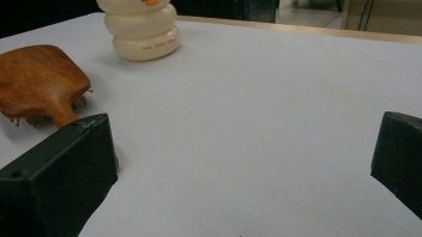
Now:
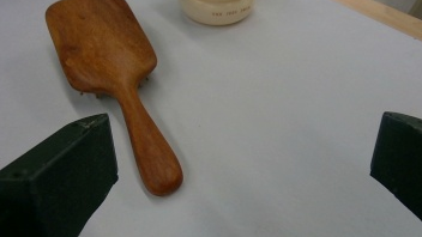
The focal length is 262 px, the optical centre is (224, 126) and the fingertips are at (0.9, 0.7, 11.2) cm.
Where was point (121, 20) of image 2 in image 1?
[54, 59]
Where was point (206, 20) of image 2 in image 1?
[139, 57]
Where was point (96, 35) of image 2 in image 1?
[29, 71]
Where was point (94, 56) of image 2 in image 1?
[25, 85]
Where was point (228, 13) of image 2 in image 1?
[156, 45]
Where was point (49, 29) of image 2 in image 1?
out of view
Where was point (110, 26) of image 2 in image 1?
[43, 64]
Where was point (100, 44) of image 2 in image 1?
[32, 76]
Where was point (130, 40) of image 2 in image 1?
[62, 70]
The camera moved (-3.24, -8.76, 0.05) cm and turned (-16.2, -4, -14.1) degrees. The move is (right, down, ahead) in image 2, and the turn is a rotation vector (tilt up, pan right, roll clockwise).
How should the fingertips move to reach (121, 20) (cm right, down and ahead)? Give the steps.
Match in image 1: (54, 59)
Lens distortion: small
Without the rotation = (54, 59) rotated by (16.2, 4, 14.1) degrees = (89, -67)
Disparity in y = -67 − 20 = -87 px
Pixels from centre = -67 − 126 = -193 px
Depth = (focal length × move down − pixels from centre × move ahead) ÷ disparity = (262 × (-8.76) − (-193) × 0.05) ÷ (-87) = (-2295.12 − (-9.65)) ÷ (-87) = -2285.47 ÷ (-87) = 26.3 cm
Right of the camera ≈ -10.5 cm
Down from the camera ≈ -10.7 cm
Offset = (right, down, depth) − fingertips = (-10.5, -10.7, 26.3) − (0.9, 0.7, 11.2) = (-11.4, -11.4, 15.1) cm
Between the fingers? no
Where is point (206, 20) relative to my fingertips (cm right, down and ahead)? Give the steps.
Match in image 1: (139, 57)
Lens distortion: small
Without the rotation = (139, 57) rotated by (16.2, 4, 14.1) degrees = (180, -48)
Disparity in y = -48 − 20 = -68 px
Pixels from centre = -48 − 126 = -174 px
Depth = (focal length × move down − pixels from centre × move ahead) ÷ disparity = (262 × (-8.76) − (-174) × 0.05) ÷ (-68) = (-2295.12 − (-8.7)) ÷ (-68) = -2286.42 ÷ (-68) = 33.6 cm
Right of the camera = (x − centre x) × depth ÷ focal length = (206 − 224) × 33.6 ÷ 262 = -2.3 cm
Down from the camera = (y − centre y) × depth ÷ focal length = (20 − 126) × 33.6 ÷ 262 = -13.6 cm
Offset = (right, down, depth) − fingertips = (-2.3, -13.6, 33.6) − (0.9, 0.7, 11.2) = (-3.2, -14.3, 22.4) cm
Between the fingers? no
